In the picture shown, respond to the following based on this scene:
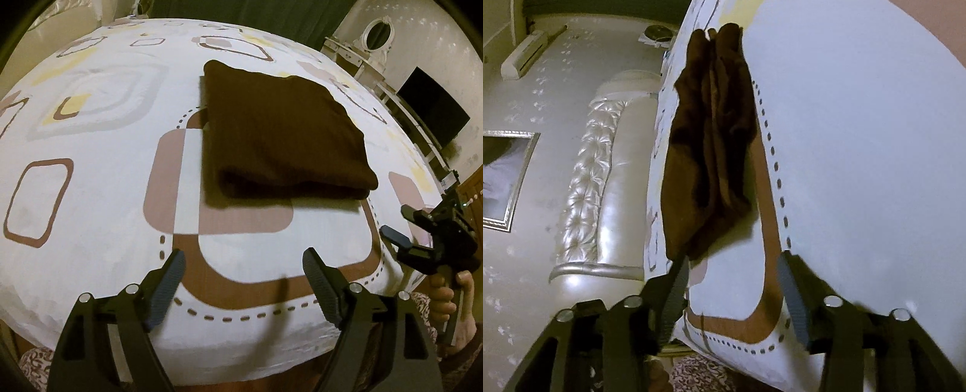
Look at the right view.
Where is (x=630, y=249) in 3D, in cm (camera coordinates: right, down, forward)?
(-46.4, 26.1, 108.3)

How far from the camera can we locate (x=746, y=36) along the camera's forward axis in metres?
0.209

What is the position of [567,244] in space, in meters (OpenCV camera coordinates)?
(-0.861, 0.262, 1.062)

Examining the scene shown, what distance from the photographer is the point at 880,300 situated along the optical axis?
66mm

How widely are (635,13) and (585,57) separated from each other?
81.8 centimetres

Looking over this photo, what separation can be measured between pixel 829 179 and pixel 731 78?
0.432 feet

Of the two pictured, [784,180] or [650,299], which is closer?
[650,299]

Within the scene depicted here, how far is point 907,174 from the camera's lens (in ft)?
0.207

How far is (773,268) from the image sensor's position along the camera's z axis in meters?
0.134

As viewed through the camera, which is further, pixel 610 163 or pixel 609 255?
pixel 610 163

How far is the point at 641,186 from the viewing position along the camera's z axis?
1.246 meters

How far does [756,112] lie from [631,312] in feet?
0.516

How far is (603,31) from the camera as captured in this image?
7.083 feet

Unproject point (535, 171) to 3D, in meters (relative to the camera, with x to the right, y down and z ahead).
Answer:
(-1.421, -0.183, 1.351)

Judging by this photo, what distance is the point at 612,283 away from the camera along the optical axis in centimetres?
97.7

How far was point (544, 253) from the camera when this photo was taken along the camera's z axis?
1.188 metres

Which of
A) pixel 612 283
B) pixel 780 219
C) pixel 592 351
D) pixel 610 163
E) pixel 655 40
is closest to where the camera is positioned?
pixel 592 351

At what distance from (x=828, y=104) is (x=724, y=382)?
0.464 meters

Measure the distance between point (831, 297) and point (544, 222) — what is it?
1743 millimetres

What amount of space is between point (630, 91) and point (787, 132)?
1.730 meters

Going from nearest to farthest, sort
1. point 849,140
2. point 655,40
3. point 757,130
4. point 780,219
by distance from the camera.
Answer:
point 849,140 < point 780,219 < point 757,130 < point 655,40

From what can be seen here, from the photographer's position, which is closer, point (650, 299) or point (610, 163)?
point (650, 299)

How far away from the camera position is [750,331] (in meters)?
0.147
